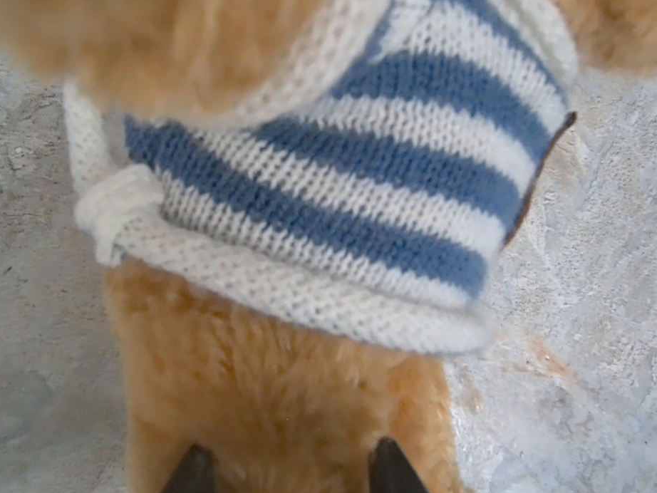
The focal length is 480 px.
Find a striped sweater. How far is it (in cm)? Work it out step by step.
Location: (340, 206)
Endpoints: (189, 279), (554, 7)
Size in the image = sqrt((554 - 189)^2 + (279 - 7)^2) = 455 px
Actual size ≈ 8.4 cm
Depth = focal length * actual size / size in the image = 480 * 8.4 / 455 = 8.9 cm
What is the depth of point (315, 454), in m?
0.09
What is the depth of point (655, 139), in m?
0.24
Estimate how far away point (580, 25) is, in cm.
9.7
